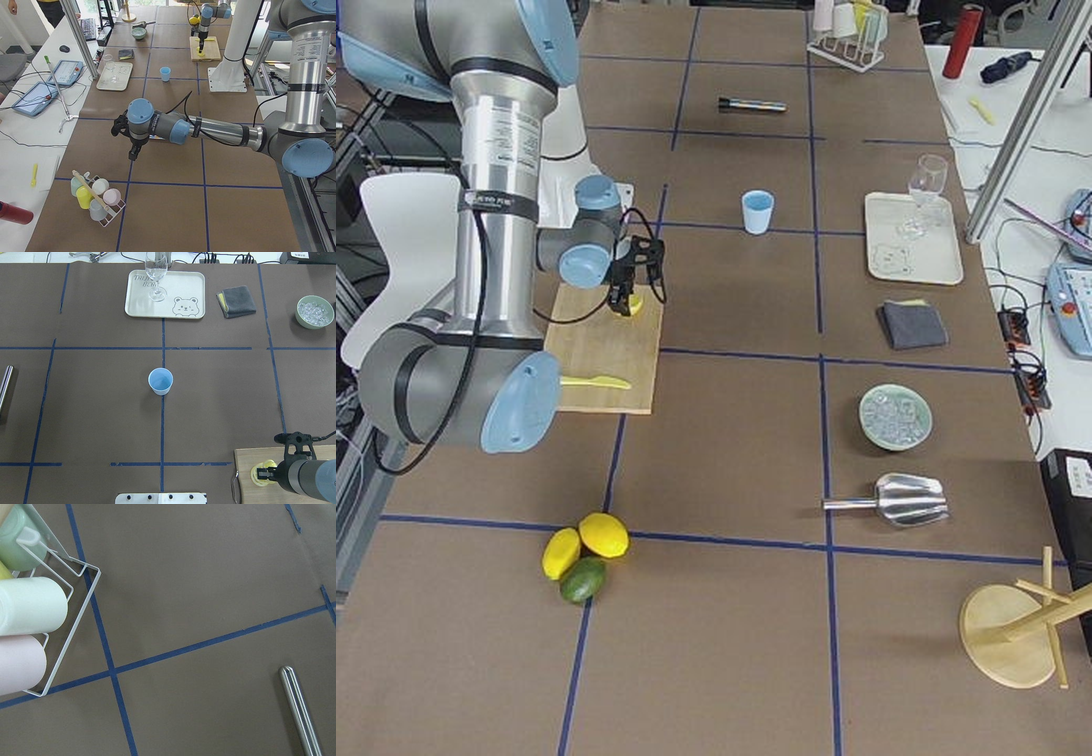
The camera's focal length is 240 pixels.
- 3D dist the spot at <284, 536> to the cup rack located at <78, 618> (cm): 41
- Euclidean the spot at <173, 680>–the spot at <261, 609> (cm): 20
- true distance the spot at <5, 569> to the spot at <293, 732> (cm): 49
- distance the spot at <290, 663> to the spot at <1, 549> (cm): 46
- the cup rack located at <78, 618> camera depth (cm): 41
